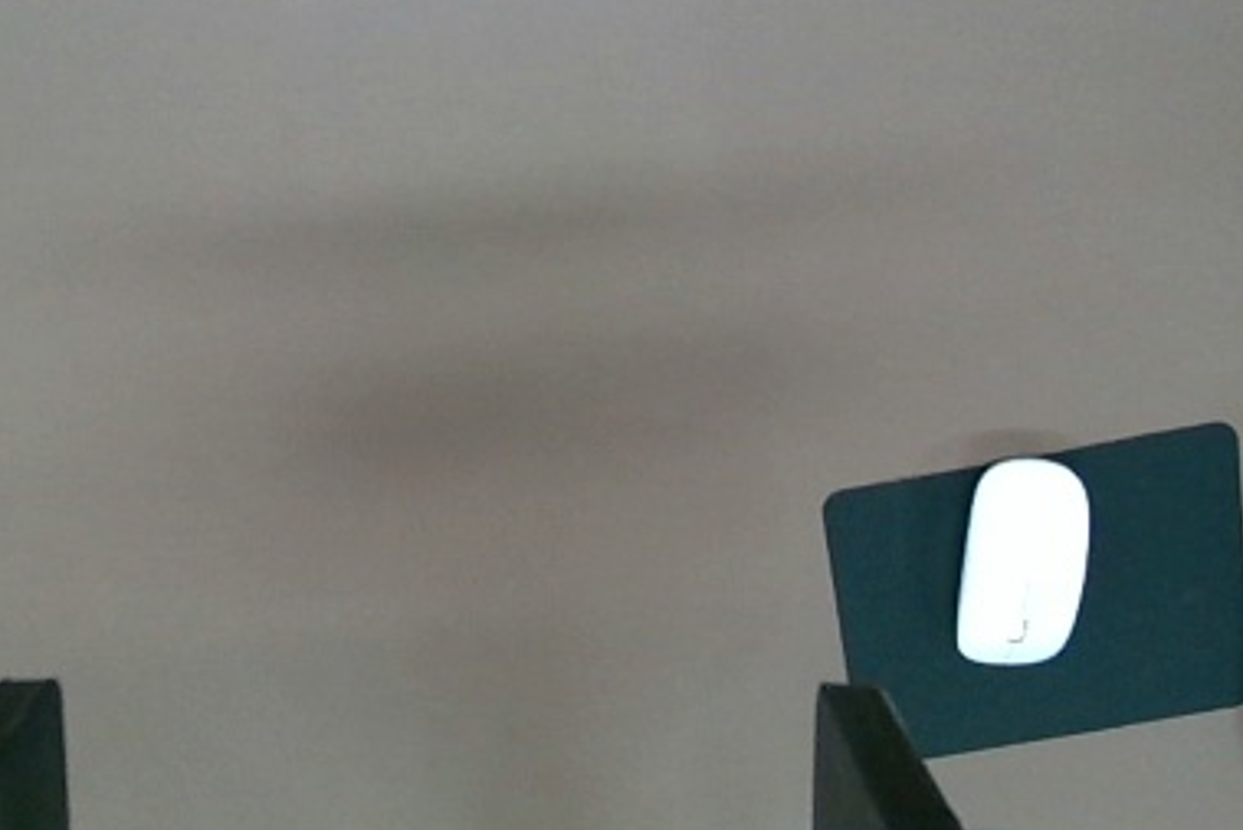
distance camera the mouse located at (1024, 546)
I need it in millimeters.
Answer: 618
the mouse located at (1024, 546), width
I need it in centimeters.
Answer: 5.9
